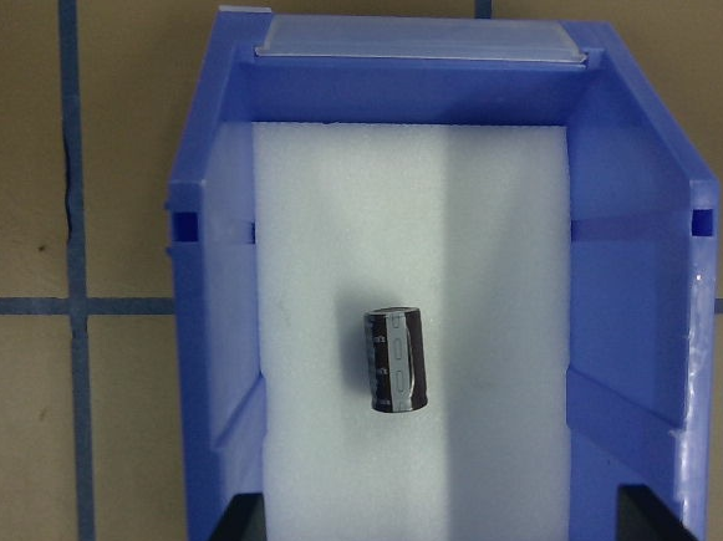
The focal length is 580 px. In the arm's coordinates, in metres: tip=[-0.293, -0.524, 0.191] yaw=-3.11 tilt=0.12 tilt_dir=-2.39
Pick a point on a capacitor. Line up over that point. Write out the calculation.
Capacitor: pixel (395, 341)
Spot straight below the gripper: (394, 395)
Gap right in the image ≈ 0.002 m
Gap up in the image ≈ 0.029 m
Image right, in the arm's axes = (cos(yaw), sin(yaw)) = (cos(-3.11), sin(-3.11)) = (-1.000, -0.032)
Image up, in the arm's axes = (-sin(yaw), cos(yaw)) = (0.032, -1.000)
Move = gap right × image right + gap up × image up = 0.002 × (-1.000, -0.032) + 0.029 × (0.032, -1.000) = (-0.001, -0.029) m
Goal = tip + move = (-0.293, -0.524) + (-0.001, -0.029) = (-0.294, -0.553) m
Length of the move = √((-0.001)² + (-0.029)²) = 0.029 m
Lined up already (within 0.02 m)? 0.029 ≥ 0.02, so no
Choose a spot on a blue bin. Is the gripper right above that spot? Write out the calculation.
Blue bin: pixel (643, 189)
Spot straight below the gripper: (394, 395)
Gap right in the image ≈ 0.117 m
Gap up in the image ≈ 0.102 m
Image right, in the arm's axes = (cos(yaw), sin(yaw)) = (cos(-3.11), sin(-3.11)) = (-1.000, -0.032)
Image up, in the arm's axes = (-sin(yaw), cos(yaw)) = (0.032, -1.000)
Move = gap right × image right + gap up × image up = 0.117 × (-1.000, -0.032) + 0.102 × (0.032, -1.000) = (-0.114, -0.106) m
Goal = tip + move = (-0.293, -0.524) + (-0.114, -0.106) = (-0.407, -0.630) m
Length of the move = √((-0.114)² + (-0.106)²) = 0.156 m
Lined up (within 0.02 m)? 0.156 ≥ 0.02, so no
